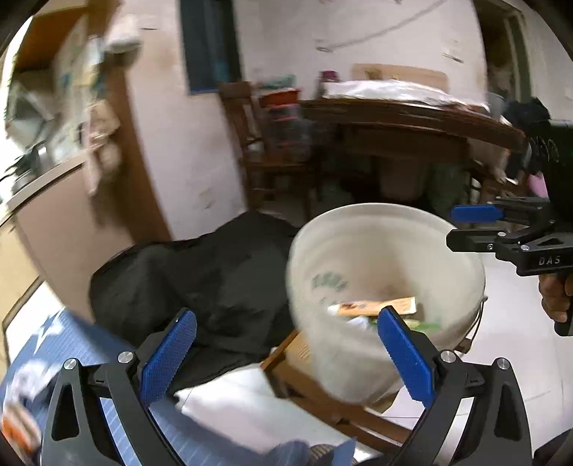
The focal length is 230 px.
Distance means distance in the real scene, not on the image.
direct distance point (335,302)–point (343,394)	18.4 centimeters
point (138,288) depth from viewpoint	61.8 centimeters
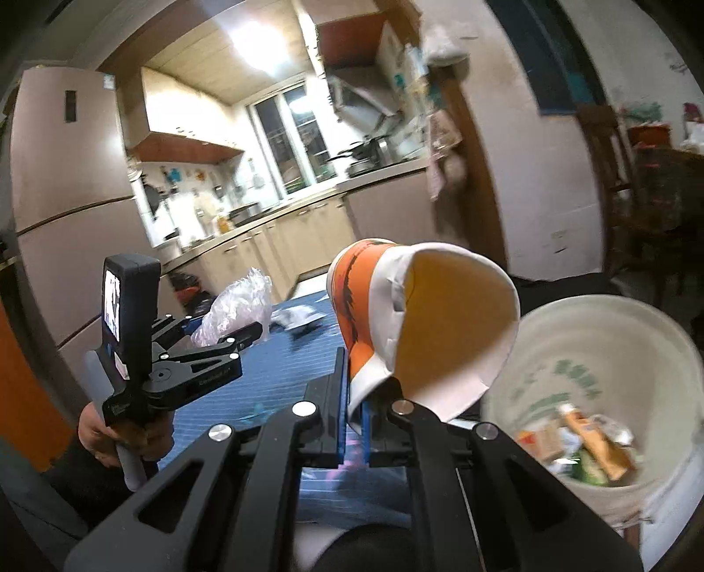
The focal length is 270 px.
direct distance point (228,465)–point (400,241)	124.5 centimeters
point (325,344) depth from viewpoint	48.6 centimeters
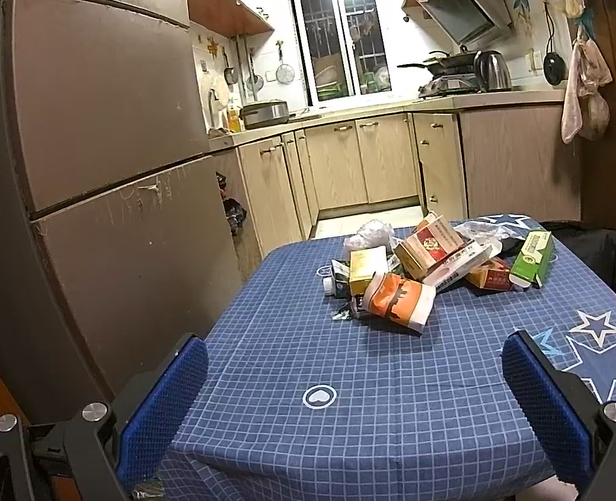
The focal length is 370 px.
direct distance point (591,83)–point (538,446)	114.7 centimeters
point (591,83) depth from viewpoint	80.3 centimeters
